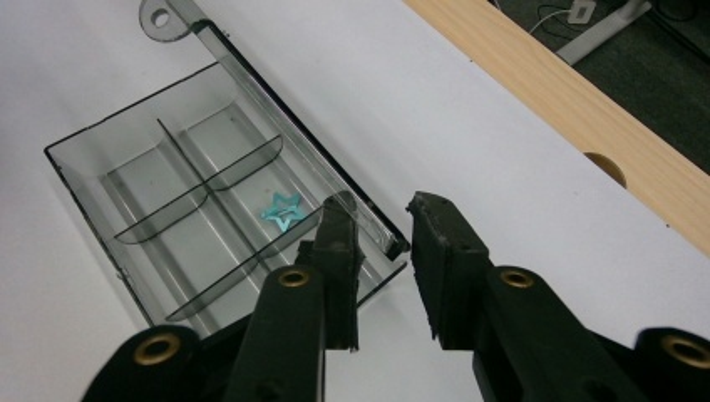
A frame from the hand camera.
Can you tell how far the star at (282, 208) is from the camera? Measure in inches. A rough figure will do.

10 inches.

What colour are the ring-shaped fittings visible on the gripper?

Gold or brass-coloured

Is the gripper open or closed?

Open

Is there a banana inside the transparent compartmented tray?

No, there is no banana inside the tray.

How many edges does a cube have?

Twelve edges

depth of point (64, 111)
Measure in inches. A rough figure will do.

11 inches.

